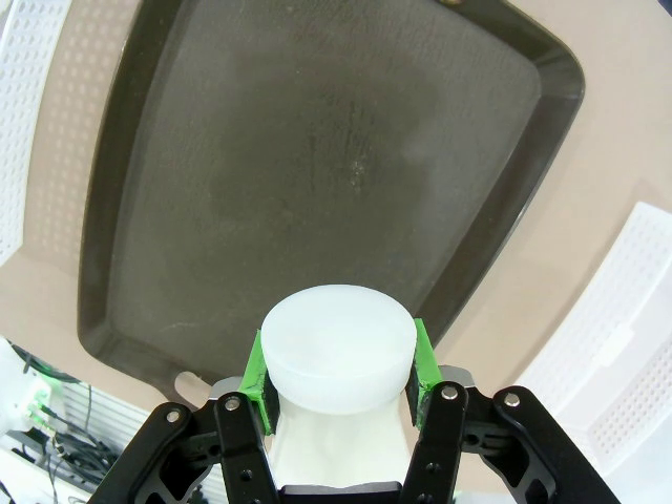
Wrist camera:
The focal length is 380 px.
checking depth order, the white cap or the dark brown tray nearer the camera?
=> The white cap
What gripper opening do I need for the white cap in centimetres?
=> ~4.8 cm
